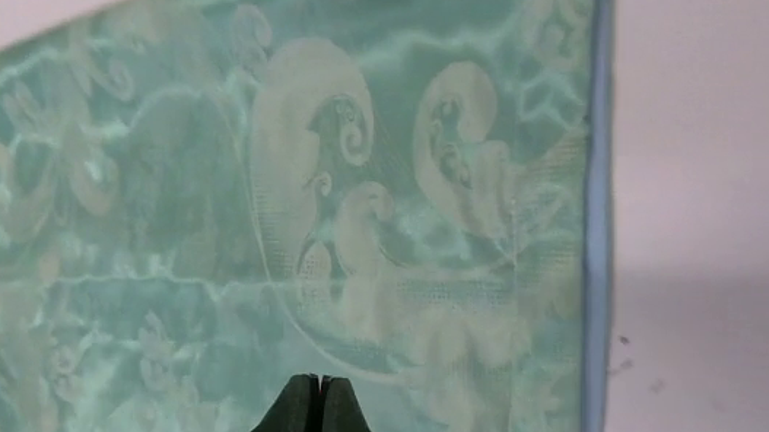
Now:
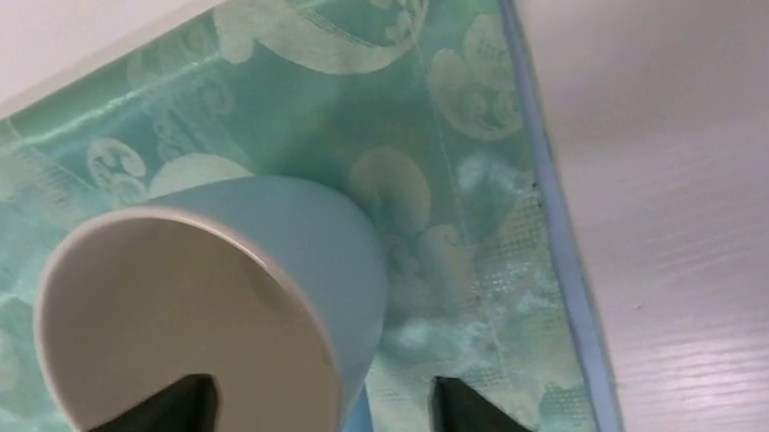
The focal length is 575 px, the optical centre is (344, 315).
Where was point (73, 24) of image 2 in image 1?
out of view
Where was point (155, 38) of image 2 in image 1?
out of view
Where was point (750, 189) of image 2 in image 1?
out of view
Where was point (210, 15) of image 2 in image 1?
out of view
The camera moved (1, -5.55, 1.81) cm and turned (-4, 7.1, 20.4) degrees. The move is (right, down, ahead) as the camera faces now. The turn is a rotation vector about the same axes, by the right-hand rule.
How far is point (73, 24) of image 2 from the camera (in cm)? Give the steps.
Match in image 1: out of view, so can't triangulate
Estimated depth: about 21.5 cm
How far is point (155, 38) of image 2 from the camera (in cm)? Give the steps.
Match in image 1: out of view, so can't triangulate
Estimated depth: about 20.6 cm
